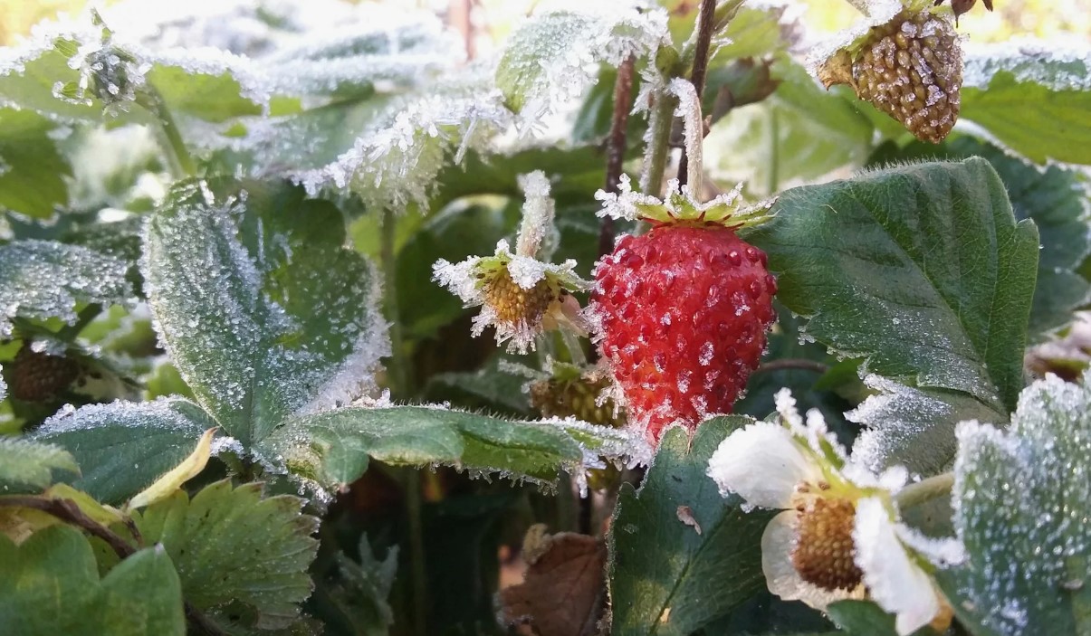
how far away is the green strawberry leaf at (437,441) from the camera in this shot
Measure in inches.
3 in
